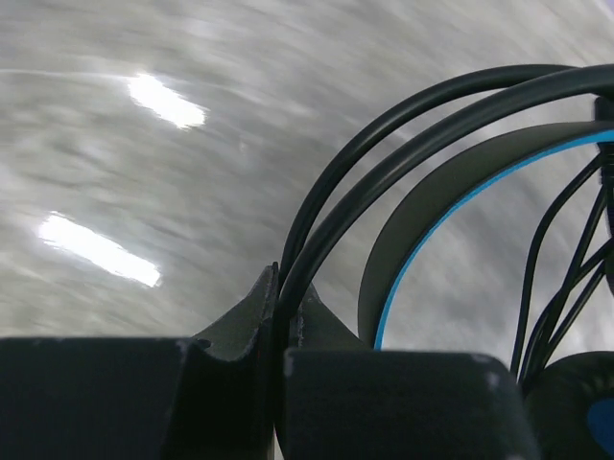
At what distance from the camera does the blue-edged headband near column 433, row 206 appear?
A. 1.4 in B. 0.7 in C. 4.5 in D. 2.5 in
C. 4.5 in
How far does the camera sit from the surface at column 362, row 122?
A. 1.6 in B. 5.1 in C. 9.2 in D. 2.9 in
C. 9.2 in
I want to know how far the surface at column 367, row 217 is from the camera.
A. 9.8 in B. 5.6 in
A. 9.8 in
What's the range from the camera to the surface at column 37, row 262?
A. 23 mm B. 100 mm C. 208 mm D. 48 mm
C. 208 mm
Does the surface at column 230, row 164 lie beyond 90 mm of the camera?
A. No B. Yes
B. Yes
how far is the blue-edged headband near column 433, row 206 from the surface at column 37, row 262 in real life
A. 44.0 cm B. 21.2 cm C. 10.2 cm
B. 21.2 cm
